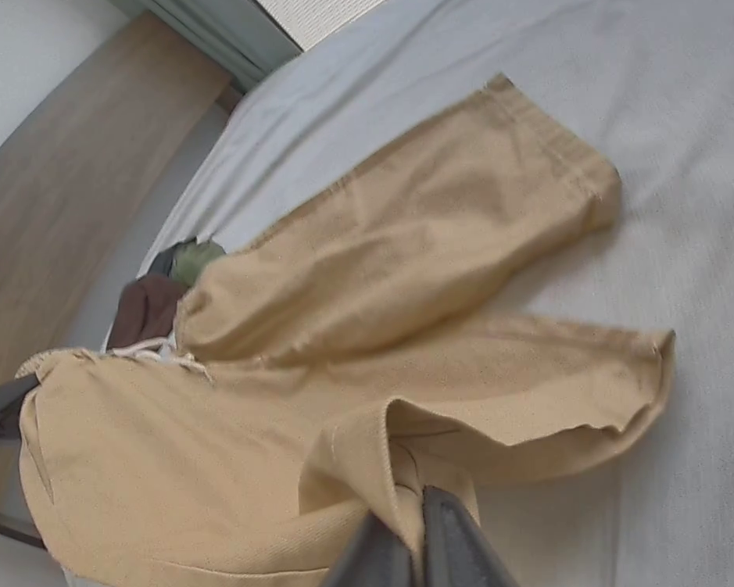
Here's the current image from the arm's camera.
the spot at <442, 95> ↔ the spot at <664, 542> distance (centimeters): 45
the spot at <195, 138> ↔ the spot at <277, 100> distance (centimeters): 39
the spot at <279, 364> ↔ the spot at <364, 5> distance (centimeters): 122
